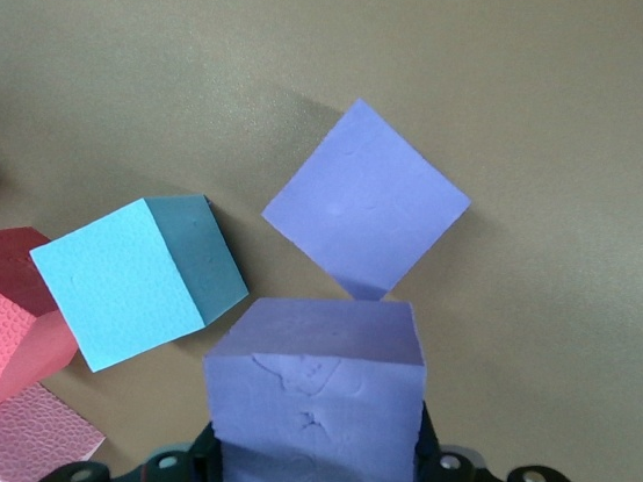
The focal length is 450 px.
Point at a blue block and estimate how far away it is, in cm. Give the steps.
Pixel: (145, 275)
Opposite edges: (64, 314), (223, 238)
Size in pixels = sqrt((223 - 64)^2 + (314 - 238)^2) = 176 px
Actual size ≈ 8.1 cm
Depth = focal length * actual size / size in pixels = 450 * 8.1 / 176 = 20.7 cm
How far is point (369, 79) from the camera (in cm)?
22.7
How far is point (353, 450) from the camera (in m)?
0.124
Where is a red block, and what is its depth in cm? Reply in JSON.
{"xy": [27, 342], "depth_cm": 20.4}
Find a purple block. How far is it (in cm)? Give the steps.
Pixel: (316, 382)
Opposite edges: (212, 419), (420, 419)
Size in pixels = 420 - 212 = 208 px
Actual size ≈ 5.7 cm
Depth = focal length * actual size / size in pixels = 450 * 5.7 / 208 = 12.3 cm
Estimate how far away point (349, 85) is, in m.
0.228
